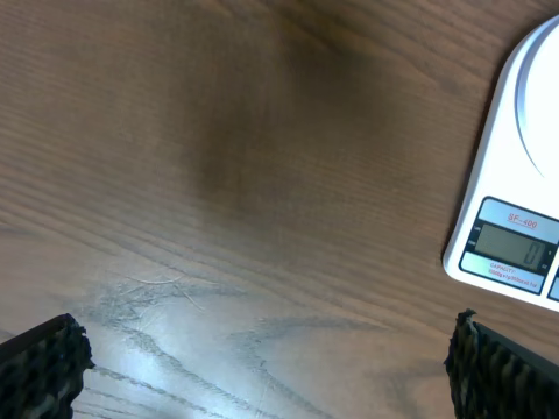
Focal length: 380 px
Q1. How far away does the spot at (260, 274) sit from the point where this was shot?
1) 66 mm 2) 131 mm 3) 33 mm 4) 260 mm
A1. 4

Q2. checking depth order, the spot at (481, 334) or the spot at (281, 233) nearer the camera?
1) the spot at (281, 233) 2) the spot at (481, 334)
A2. 2

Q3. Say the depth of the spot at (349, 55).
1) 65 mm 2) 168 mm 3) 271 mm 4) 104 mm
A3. 3

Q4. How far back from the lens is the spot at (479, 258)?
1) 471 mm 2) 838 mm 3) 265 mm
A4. 3

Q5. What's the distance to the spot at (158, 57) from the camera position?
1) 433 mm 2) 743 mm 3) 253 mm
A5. 3

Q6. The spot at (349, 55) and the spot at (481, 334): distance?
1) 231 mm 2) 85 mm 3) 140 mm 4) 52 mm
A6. 1

